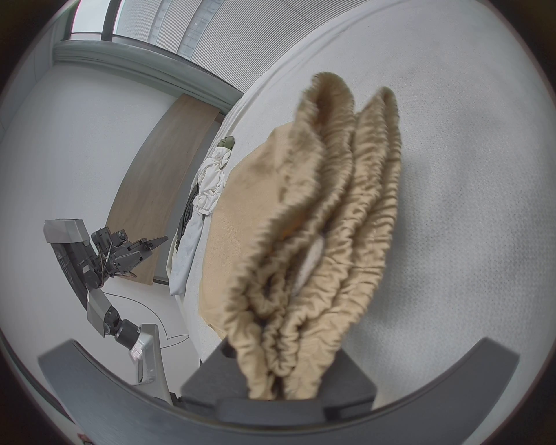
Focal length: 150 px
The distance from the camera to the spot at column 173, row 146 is 88 cm.
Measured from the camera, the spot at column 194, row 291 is 32 cm away.
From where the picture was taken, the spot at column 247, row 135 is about 36 cm away.
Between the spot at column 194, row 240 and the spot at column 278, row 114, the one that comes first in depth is the spot at column 278, row 114.
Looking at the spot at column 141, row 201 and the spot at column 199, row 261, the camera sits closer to the spot at column 199, row 261.
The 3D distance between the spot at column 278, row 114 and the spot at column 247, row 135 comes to 14 cm.
